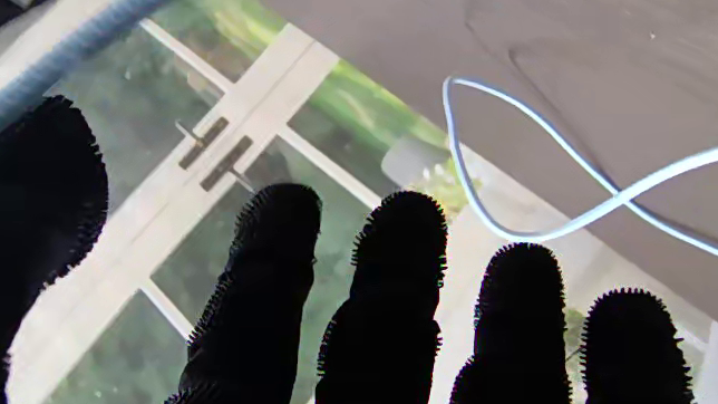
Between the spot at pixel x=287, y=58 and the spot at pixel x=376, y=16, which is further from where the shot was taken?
spot at pixel x=287, y=58
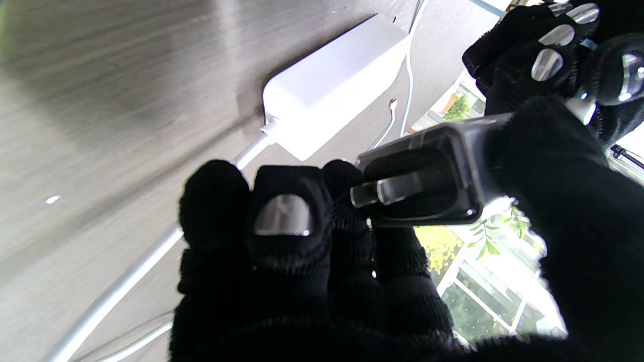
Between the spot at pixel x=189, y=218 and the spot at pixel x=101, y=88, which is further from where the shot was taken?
spot at pixel x=101, y=88
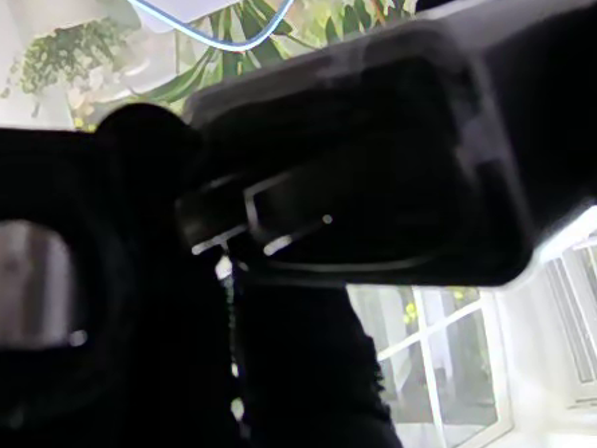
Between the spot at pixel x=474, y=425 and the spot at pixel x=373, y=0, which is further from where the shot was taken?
spot at pixel x=474, y=425
